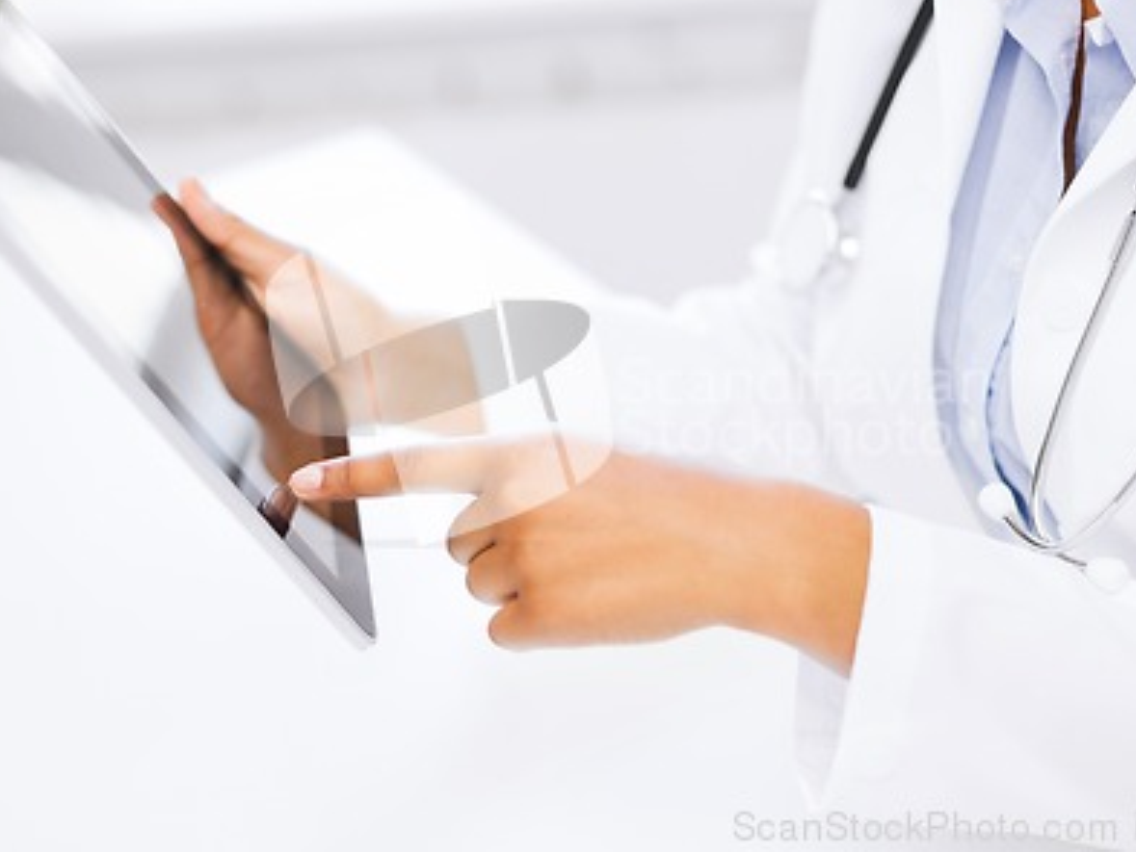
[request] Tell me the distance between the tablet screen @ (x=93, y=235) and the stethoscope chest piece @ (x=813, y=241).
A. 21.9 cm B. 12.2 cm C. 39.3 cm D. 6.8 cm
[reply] C. 39.3 cm
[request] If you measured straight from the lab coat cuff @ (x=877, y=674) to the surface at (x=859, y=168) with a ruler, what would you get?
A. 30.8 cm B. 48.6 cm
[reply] A. 30.8 cm
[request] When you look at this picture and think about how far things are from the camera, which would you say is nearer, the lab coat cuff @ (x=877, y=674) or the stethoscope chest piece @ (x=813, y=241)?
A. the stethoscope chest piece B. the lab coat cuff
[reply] B. the lab coat cuff
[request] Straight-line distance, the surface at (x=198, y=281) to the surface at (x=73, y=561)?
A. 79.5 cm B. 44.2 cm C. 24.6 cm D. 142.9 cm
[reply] C. 24.6 cm
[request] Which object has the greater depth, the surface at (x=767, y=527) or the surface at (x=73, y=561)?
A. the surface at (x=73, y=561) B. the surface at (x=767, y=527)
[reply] A. the surface at (x=73, y=561)
